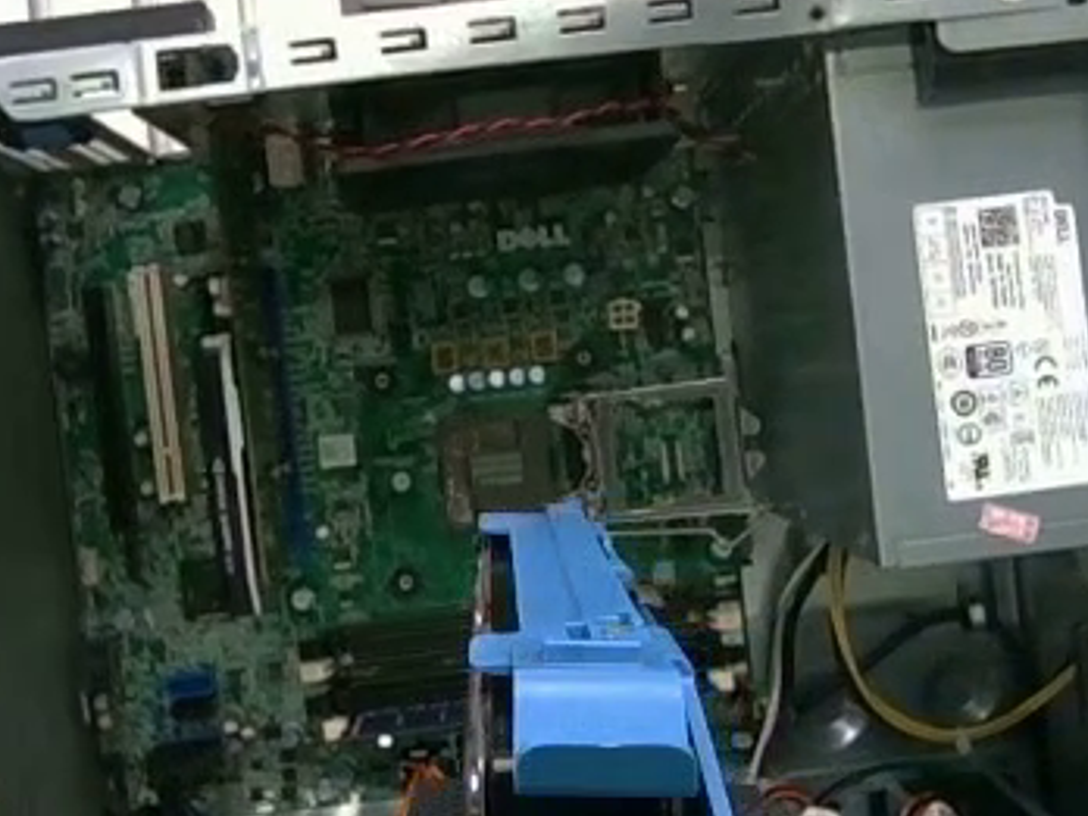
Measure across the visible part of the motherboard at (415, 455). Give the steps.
Actual size ≈ 24.5 cm
Endpoints: (73, 489), (742, 423)
Size in the image = √((742 - 73)² + (489 - 423)²) = 672 px
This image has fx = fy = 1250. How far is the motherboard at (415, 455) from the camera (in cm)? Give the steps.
Distance = focal length × actual size / size in the image = 1250 × 24.5 / 672 = 45.6 cm
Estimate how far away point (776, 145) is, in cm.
37.4
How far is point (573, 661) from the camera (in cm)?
13.7
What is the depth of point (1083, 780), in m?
0.405
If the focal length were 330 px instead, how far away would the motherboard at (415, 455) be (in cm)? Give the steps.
Distance = focal length × actual size / size in the image = 330 × 24.5 / 672 = 12.0 cm
